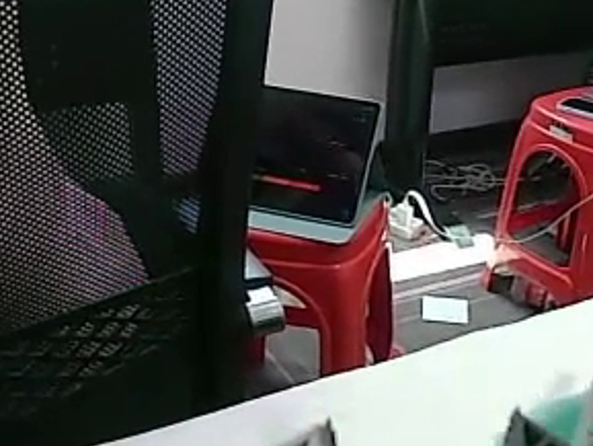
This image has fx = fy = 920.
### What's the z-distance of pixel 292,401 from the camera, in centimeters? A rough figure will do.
approx. 51 cm

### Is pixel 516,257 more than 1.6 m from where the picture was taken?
yes

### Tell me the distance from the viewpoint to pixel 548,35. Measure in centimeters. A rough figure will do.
approx. 241 cm

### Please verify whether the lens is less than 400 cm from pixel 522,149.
yes

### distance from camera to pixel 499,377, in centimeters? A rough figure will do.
approx. 53 cm

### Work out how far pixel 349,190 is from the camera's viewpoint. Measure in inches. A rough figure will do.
approx. 57 in

